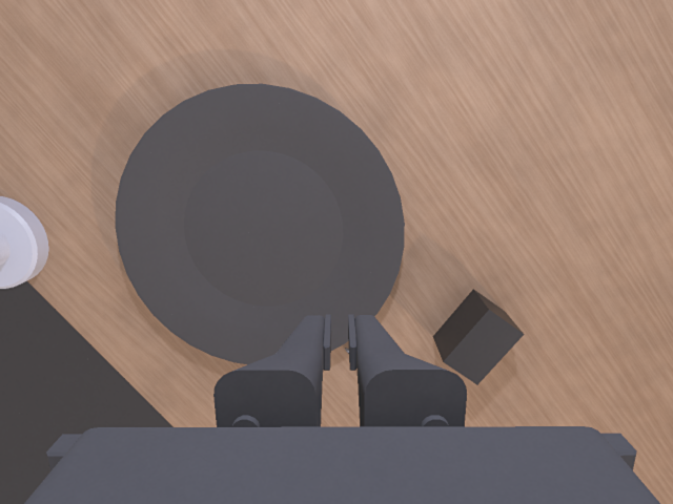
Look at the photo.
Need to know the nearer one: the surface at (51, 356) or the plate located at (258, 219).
The plate located at (258, 219)
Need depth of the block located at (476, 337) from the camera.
41.0 cm
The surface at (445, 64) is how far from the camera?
39.6 cm
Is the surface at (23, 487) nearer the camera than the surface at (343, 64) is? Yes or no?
No
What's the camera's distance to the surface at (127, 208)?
41.7 cm
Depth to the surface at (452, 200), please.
42.9 cm
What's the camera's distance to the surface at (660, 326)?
45.9 cm
